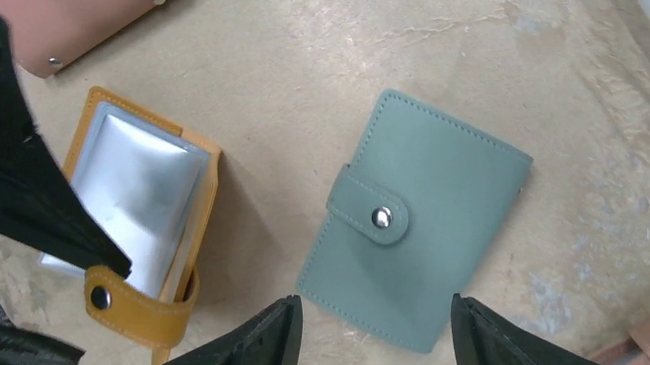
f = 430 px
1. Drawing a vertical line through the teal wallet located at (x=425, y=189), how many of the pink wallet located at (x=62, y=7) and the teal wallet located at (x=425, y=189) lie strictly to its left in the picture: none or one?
one
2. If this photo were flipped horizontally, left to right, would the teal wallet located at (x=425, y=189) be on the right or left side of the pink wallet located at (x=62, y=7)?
left
